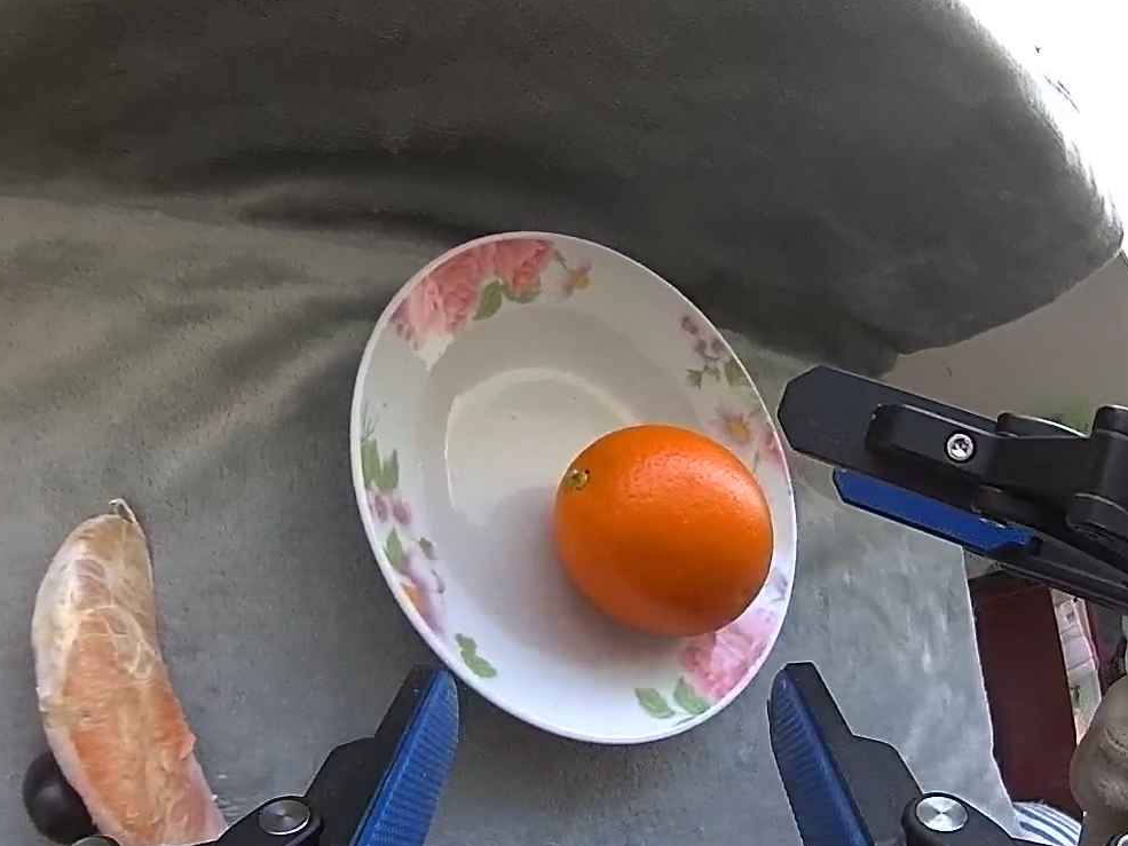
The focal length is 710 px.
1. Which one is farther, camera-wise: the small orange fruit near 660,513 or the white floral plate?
Comparing how far the small orange fruit near 660,513 and the white floral plate are from the camera, the farther is the white floral plate.
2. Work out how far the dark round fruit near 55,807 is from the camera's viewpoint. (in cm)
In camera coordinates, the dark round fruit near 55,807 has a depth of 11.7 cm.
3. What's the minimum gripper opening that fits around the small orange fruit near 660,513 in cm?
Edge to edge, the small orange fruit near 660,513 spans 6.9 cm.
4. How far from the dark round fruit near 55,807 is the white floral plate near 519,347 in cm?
The straight-line distance between the white floral plate near 519,347 and the dark round fruit near 55,807 is 21.2 cm.
